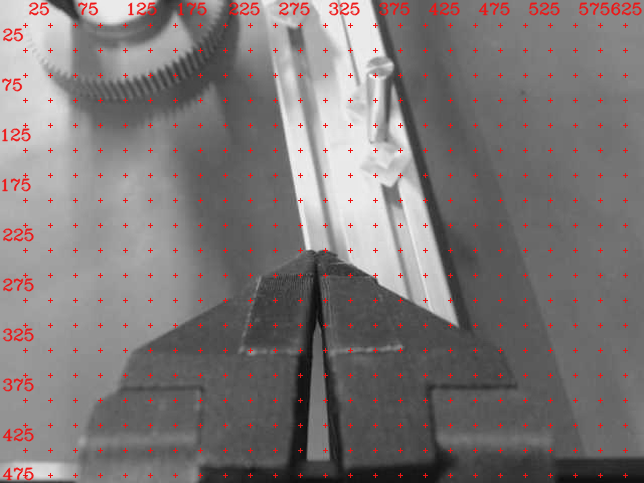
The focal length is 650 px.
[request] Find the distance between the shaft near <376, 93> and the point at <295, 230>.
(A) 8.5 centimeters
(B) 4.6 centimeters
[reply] A
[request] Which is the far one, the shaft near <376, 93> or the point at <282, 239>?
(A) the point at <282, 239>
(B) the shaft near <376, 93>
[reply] A
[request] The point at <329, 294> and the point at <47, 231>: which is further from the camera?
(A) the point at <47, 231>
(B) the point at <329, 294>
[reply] A
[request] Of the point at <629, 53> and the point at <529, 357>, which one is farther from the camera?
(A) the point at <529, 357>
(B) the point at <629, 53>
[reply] B
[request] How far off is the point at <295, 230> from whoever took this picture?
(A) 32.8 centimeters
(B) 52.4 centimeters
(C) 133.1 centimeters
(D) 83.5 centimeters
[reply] A
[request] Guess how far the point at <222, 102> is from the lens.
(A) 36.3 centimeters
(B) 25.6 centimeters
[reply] A
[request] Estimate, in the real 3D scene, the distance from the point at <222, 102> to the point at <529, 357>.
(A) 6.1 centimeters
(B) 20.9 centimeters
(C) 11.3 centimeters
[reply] B
